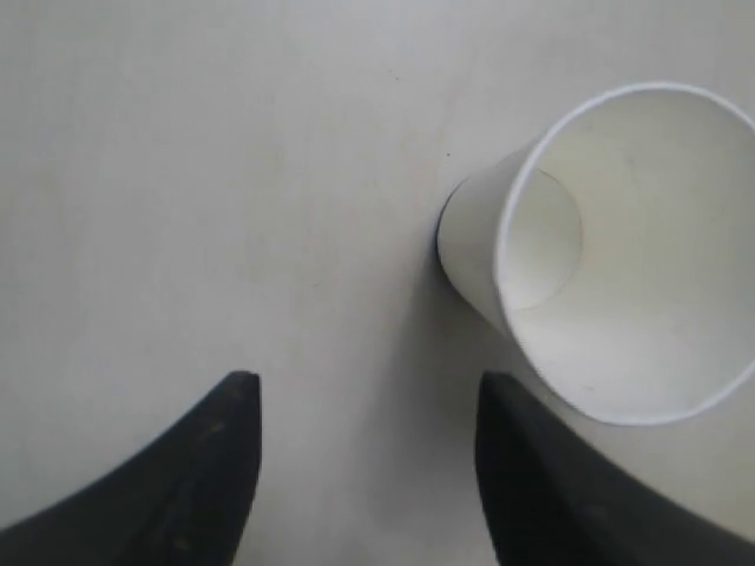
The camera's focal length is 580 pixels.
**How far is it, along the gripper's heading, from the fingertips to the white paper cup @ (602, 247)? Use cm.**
8.8

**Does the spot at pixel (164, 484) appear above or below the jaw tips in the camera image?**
below

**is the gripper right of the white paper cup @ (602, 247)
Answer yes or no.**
no

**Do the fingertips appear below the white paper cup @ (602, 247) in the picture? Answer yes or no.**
yes

